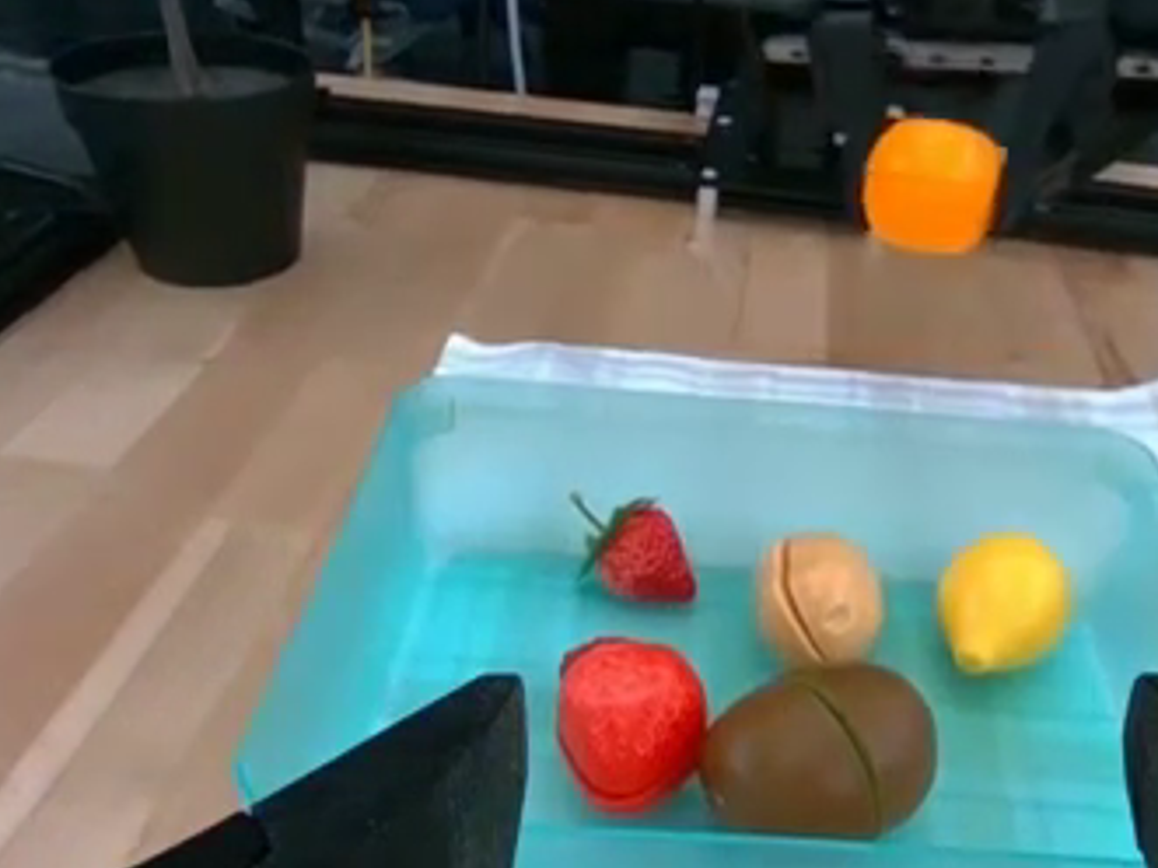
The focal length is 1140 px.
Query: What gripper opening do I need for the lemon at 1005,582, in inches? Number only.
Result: 1.7
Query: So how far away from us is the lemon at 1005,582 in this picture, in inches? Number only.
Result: 14.4
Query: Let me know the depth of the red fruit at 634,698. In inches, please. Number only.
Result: 12.0
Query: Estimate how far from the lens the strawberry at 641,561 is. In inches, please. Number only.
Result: 15.2
